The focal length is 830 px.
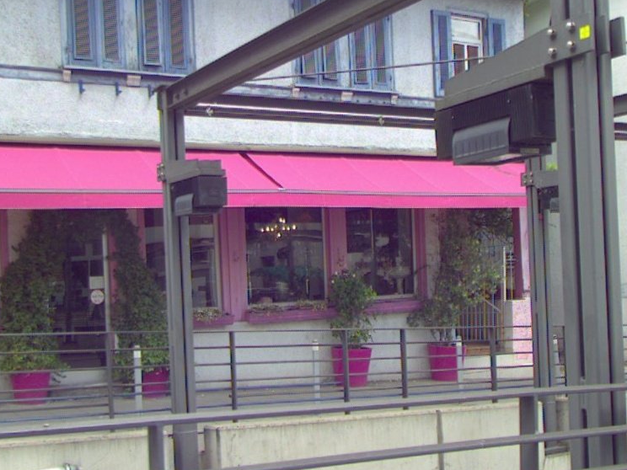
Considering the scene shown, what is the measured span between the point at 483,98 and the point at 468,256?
40.7ft

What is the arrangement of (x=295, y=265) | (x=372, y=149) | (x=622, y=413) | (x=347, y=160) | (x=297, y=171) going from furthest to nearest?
(x=295, y=265), (x=372, y=149), (x=347, y=160), (x=297, y=171), (x=622, y=413)

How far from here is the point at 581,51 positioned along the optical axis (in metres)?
2.35

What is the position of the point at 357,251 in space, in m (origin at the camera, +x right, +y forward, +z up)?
(0.86, 16.45, -0.32)

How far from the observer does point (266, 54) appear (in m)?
3.82

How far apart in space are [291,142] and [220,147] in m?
1.22

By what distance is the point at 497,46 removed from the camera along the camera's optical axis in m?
2.50

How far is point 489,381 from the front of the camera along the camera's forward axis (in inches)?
250

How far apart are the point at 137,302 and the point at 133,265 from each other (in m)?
0.53

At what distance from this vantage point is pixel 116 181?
1062 centimetres

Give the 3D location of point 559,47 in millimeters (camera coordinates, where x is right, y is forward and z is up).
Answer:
(663, 2318, 487)

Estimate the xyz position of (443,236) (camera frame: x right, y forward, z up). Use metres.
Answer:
(2.20, 14.29, -0.03)

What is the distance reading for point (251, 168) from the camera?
11984 mm

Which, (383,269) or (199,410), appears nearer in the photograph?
(199,410)

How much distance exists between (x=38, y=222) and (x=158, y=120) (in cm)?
697

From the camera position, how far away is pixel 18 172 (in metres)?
10.1

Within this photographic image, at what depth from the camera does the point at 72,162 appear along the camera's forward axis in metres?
10.9

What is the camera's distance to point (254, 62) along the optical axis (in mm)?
3908

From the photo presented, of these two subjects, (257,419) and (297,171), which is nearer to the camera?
(257,419)

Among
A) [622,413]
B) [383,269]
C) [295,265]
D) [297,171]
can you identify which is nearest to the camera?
[622,413]

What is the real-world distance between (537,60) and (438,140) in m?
0.42

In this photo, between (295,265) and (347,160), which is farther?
(295,265)

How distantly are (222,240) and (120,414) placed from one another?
12.3 feet
